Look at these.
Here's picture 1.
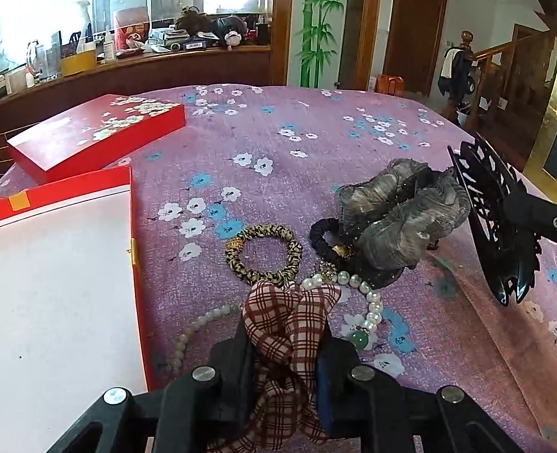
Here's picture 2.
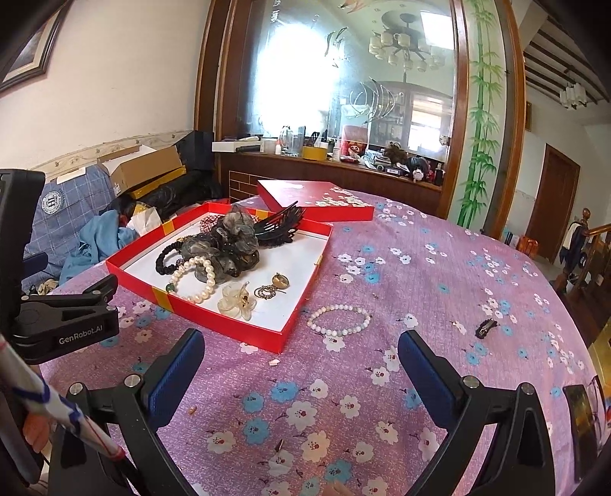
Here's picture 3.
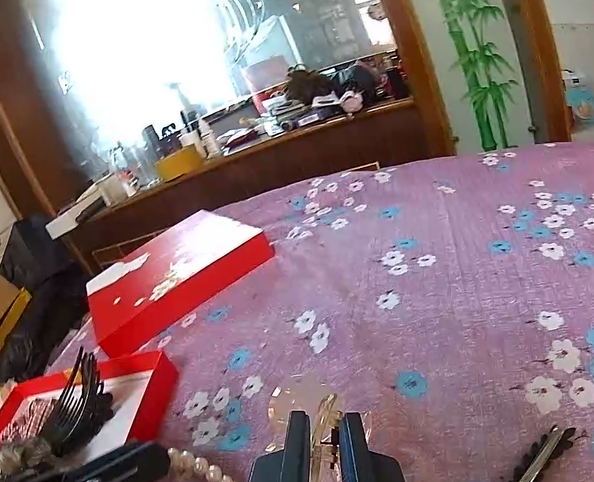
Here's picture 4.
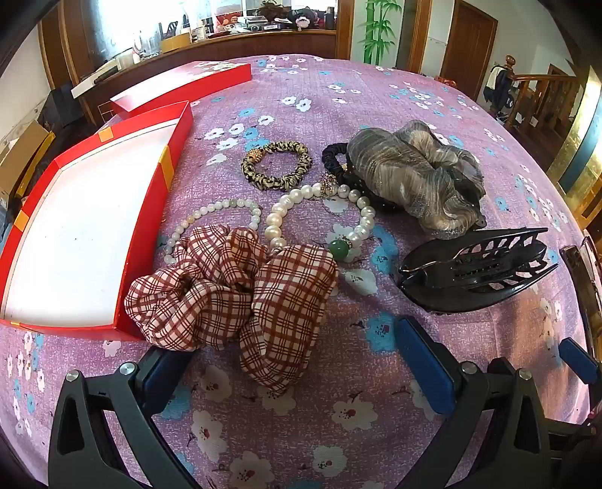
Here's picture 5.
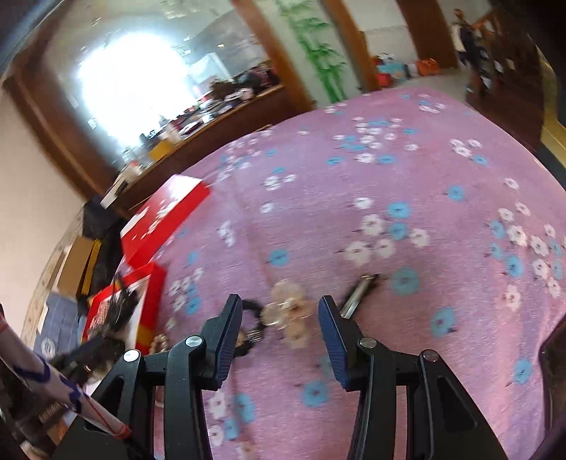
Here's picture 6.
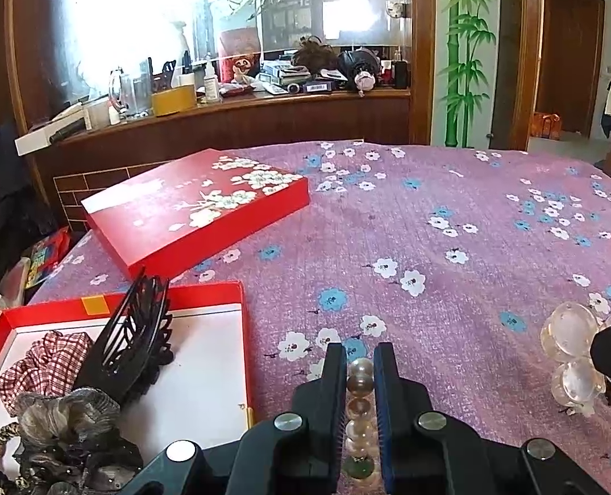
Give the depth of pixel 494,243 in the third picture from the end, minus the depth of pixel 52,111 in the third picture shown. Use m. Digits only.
-1.072
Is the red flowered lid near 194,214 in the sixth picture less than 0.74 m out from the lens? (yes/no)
yes
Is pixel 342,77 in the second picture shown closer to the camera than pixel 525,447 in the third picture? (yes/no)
no
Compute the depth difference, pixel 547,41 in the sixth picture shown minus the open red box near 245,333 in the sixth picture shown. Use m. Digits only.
2.730
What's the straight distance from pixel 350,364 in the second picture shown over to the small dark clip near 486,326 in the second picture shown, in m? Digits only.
0.209
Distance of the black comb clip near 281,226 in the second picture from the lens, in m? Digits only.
0.367
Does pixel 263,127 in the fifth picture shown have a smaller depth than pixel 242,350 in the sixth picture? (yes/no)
no
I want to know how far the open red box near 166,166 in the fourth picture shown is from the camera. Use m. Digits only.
0.156
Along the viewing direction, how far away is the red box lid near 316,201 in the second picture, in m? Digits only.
0.516
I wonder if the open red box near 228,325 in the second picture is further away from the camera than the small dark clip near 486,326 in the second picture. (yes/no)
no
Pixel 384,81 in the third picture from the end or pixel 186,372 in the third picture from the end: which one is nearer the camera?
pixel 186,372 in the third picture from the end
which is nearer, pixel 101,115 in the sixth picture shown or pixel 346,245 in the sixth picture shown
pixel 346,245 in the sixth picture shown
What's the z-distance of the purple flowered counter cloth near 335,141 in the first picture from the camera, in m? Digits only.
0.401
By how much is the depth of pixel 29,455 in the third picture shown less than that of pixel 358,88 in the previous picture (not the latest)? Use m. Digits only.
0.413
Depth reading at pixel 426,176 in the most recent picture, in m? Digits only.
0.483
